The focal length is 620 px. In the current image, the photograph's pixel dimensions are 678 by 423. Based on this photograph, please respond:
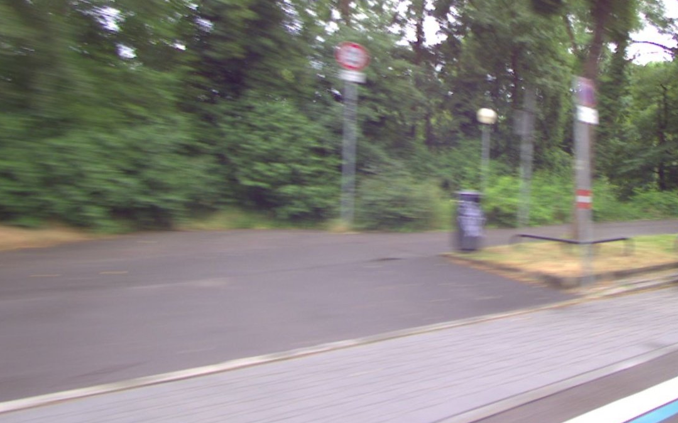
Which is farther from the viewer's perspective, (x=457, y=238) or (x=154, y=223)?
(x=154, y=223)

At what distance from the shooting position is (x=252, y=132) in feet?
60.0

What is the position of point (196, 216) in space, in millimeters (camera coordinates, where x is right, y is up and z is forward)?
(-3770, -108, 17300)

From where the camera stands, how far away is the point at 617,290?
8.64 meters

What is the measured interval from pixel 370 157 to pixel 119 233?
9.99 meters

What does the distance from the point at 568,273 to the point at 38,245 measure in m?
8.56

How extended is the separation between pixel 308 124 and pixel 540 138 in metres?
21.5

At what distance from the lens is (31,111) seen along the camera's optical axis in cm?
1316

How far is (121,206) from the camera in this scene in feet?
46.2

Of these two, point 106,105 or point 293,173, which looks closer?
point 106,105

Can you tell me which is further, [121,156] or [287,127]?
[287,127]

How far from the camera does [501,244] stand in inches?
447

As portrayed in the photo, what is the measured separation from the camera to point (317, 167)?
18.9 meters

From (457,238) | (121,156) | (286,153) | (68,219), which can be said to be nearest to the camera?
(457,238)

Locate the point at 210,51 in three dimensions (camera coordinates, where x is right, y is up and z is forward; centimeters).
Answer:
(-338, 413, 1704)

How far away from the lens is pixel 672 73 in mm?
27841

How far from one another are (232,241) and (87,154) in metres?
3.78

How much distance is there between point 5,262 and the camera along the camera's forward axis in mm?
9219

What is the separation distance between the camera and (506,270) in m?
9.63

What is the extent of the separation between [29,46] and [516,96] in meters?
23.9

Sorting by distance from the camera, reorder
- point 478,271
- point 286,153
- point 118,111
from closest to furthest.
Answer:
point 478,271
point 118,111
point 286,153

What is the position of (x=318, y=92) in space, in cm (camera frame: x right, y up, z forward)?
(-63, 381, 2075)

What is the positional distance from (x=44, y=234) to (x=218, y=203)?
7352mm
